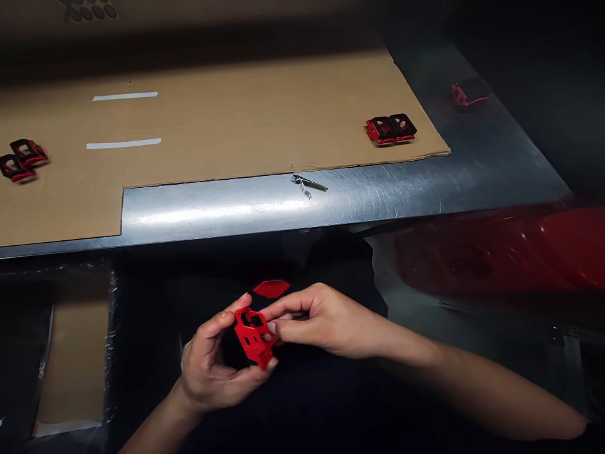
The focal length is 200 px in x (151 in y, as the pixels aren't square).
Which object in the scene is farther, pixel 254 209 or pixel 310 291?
pixel 254 209

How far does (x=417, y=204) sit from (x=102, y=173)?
0.512 meters

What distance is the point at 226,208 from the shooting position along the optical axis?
29.0cm

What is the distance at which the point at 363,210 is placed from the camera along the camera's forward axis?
33.9cm

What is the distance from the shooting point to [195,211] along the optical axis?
27.8cm

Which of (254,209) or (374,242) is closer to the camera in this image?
(254,209)

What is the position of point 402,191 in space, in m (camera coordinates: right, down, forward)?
(0.149, -0.074, 0.363)

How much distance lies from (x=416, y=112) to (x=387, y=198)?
0.783 ft

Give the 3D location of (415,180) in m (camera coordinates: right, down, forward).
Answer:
(0.173, -0.100, 0.374)

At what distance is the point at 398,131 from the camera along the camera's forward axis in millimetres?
372

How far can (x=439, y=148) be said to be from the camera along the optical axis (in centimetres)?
40.0

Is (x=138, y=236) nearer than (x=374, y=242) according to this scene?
Yes

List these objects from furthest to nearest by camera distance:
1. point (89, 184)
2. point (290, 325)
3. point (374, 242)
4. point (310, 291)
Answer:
point (374, 242) > point (89, 184) > point (310, 291) > point (290, 325)

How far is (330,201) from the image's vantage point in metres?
0.329

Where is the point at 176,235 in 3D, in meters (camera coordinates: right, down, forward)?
(-0.187, 0.017, 0.262)

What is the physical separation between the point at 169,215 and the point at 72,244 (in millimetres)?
157

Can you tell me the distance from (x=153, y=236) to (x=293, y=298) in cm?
22.7

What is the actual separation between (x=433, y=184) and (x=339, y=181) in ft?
0.491

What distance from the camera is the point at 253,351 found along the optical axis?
0.181m

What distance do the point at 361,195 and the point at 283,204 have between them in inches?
4.84

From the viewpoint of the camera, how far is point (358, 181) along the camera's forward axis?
0.352m

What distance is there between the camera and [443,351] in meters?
0.223

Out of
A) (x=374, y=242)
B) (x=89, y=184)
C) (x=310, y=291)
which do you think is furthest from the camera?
(x=374, y=242)
